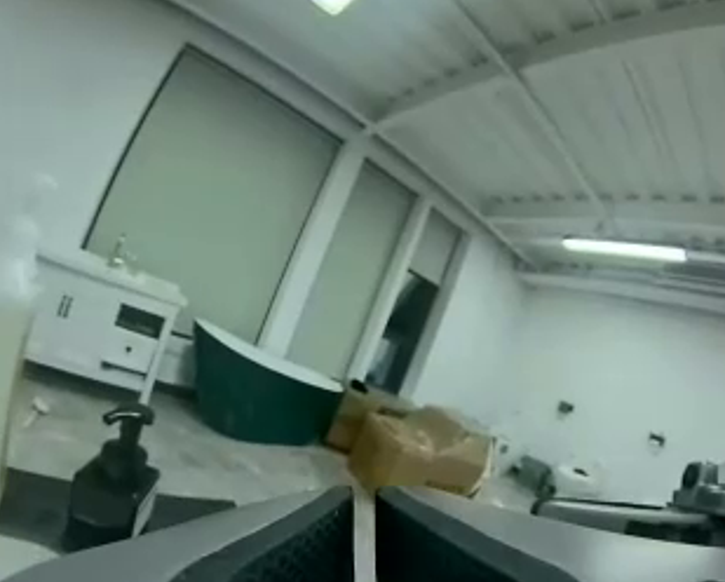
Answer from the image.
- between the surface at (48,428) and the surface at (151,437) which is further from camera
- the surface at (151,437)
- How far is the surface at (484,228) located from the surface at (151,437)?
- 4.05m
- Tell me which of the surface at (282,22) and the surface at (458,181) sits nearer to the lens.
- the surface at (282,22)
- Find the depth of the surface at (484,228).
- 4.27m
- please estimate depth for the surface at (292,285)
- 3.05m
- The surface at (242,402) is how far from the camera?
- 2.25m
